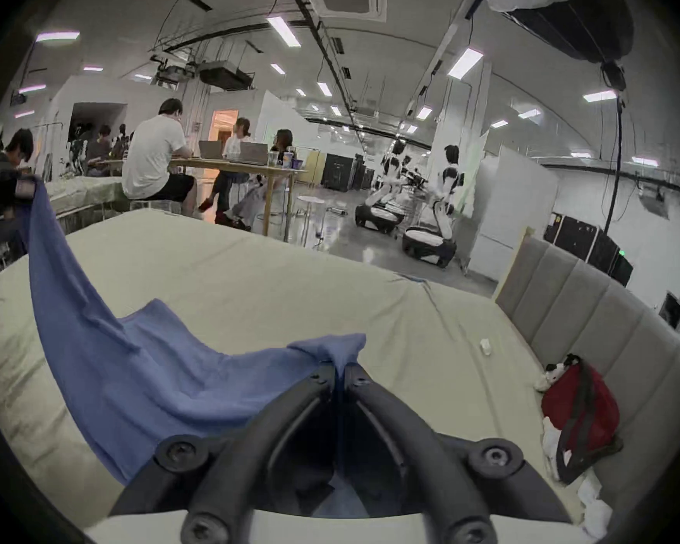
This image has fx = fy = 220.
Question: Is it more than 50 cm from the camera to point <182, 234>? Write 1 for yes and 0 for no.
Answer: 1

